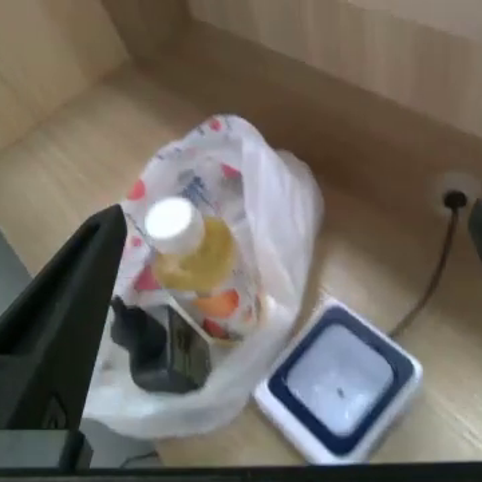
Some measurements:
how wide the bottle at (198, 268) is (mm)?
about 64 mm
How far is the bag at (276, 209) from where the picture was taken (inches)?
about 16.6 in
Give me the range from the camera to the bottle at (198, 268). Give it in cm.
about 31.8 cm
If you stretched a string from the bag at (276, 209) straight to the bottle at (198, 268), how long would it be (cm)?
about 12.8 cm
